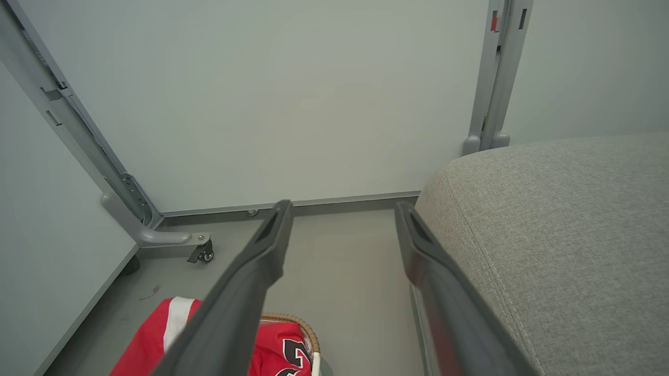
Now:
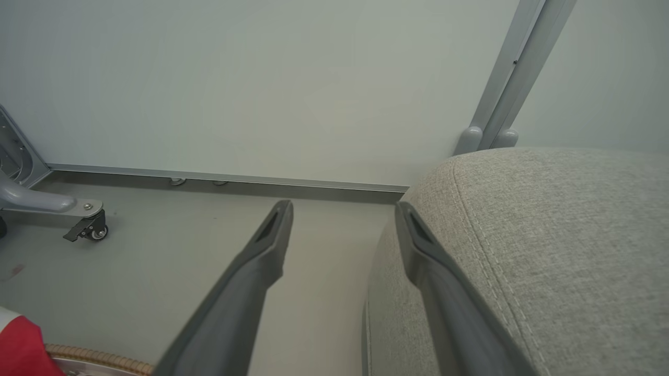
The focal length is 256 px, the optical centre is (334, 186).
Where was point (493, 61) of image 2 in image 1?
[473, 89]
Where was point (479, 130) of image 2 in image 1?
[477, 138]
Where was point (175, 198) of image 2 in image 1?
[253, 225]
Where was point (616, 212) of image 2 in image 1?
[525, 178]
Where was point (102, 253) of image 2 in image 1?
[212, 269]
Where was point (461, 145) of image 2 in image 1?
[466, 151]
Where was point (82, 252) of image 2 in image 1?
[198, 271]
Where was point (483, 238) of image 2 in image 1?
[458, 202]
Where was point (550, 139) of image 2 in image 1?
[537, 134]
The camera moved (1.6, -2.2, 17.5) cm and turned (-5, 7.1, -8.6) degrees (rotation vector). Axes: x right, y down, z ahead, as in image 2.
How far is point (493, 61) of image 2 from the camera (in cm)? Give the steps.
Match in image 1: (473, 89)
Lens distortion: small
Without the rotation = (473, 89) rotated by (5, -7.1, 8.6) degrees = (452, 89)
Disparity in x = 452 - 493 = -41 px
Pixels from centre = 452 - 334 = 118 px
Depth = (focal length * move right - pixels from centre * move ahead) / disparity = (256 * 1.6 - 118 * 17.5) / (-41) = (409.6 - 2065) / (-41) = -1655.4 / (-41) = 40.4 cm
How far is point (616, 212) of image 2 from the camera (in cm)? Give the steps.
Match in image 1: (525, 178)
Lens distortion: too large to triangulate
Estimated depth: about 14.8 cm
